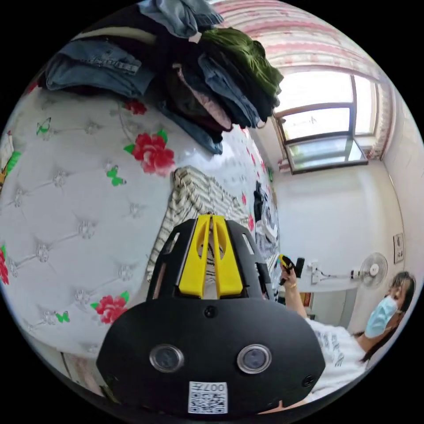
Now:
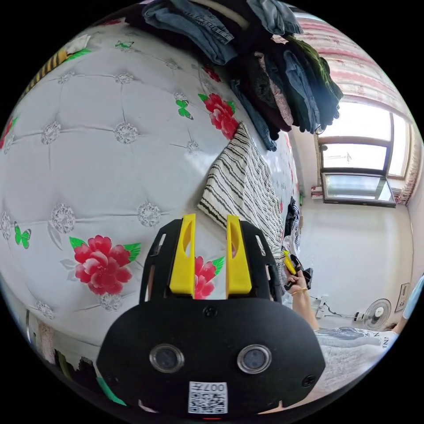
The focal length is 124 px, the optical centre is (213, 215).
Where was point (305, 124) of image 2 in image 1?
[244, 122]
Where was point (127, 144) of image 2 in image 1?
[91, 238]
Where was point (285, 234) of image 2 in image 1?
[256, 220]
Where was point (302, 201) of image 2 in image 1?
[272, 176]
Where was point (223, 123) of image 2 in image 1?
[156, 163]
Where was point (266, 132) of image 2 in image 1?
[208, 139]
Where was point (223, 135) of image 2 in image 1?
[160, 176]
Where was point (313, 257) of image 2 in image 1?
[294, 228]
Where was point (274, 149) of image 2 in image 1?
[220, 152]
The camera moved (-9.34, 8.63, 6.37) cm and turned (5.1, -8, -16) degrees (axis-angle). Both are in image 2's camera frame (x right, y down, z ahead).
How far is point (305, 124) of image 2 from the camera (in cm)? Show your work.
In image 1: (244, 122)
Lens distortion: too large to triangulate
Depth ≈ 30.9 cm
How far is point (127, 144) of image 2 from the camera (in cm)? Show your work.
In image 1: (91, 238)
Lens distortion: too large to triangulate
Depth ≈ 12.1 cm
